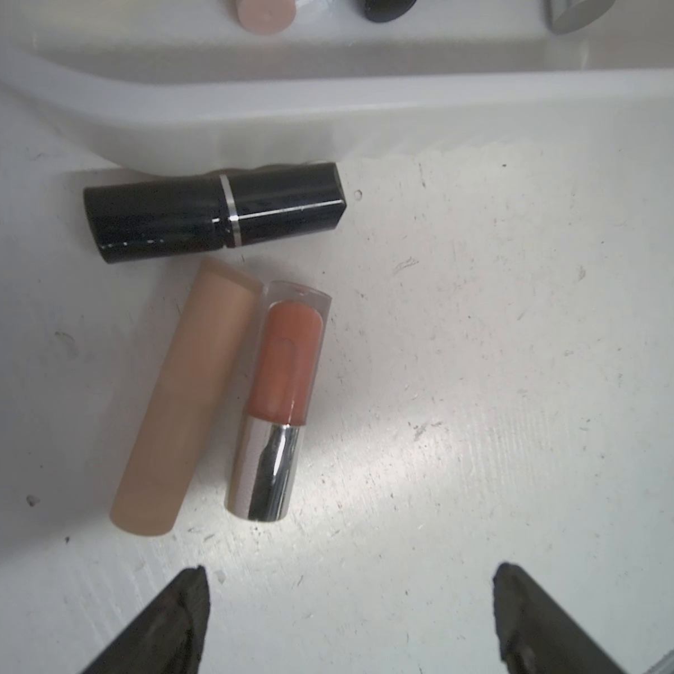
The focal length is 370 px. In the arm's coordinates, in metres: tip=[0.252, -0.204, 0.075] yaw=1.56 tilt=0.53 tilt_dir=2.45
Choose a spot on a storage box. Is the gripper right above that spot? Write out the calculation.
Storage box: at (343, 99)
Where the gripper would land: (293, 505)
Offset right in the image ≈ 0.001 m
Offset up in the image ≈ 0.105 m
Image right, in the arm's axes = (cos(yaw), sin(yaw)) = (cos(1.56), sin(1.56)) = (0.011, 1.000)
Image up, in the arm's axes = (-sin(yaw), cos(yaw)) = (-1.000, 0.011)
Move = offset right * image right + offset up * image up = 0.001 * (0.011, 1.000) + 0.105 * (-1.000, 0.011) = (-0.105, 0.002) m
New position = tip + move = (0.252, -0.204) + (-0.105, 0.002) = (0.147, -0.202) m
Length of the move = sqrt((-0.105)^2 + 0.002^2) = 0.105 m
Lined up (within 0.02 m)? 0.105 >= 0.02, so no
